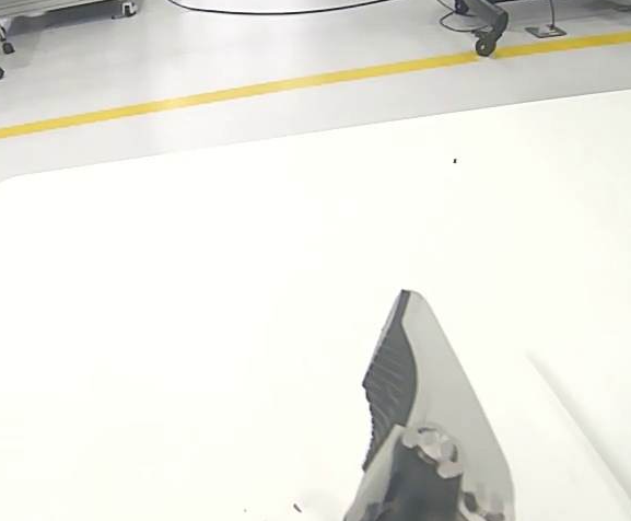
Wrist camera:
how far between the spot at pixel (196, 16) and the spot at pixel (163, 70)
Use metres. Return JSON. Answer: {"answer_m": 0.62}
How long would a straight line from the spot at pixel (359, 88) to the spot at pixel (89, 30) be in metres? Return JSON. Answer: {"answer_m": 1.62}
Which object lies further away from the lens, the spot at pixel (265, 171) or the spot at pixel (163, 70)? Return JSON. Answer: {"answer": "spot at pixel (163, 70)"}
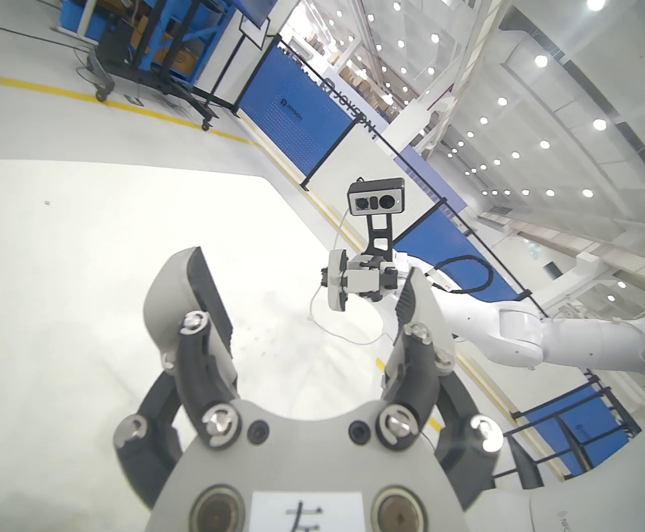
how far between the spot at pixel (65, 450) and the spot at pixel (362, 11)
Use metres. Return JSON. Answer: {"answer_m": 7.02}
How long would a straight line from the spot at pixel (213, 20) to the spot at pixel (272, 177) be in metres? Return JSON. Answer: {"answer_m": 1.57}
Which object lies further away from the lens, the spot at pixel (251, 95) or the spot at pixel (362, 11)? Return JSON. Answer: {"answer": "spot at pixel (362, 11)"}
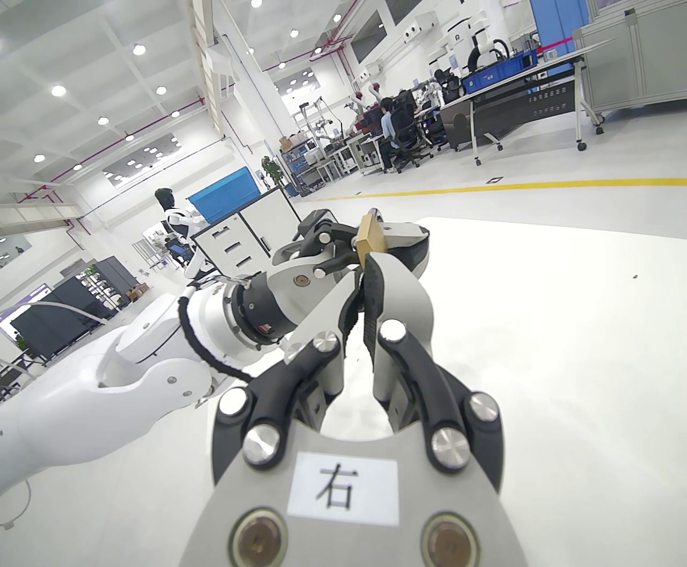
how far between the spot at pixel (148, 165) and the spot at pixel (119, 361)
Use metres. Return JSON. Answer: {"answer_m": 7.62}
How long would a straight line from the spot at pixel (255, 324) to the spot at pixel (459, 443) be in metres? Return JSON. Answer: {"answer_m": 0.21}
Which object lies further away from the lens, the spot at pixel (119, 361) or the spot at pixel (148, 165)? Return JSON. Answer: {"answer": "spot at pixel (148, 165)"}
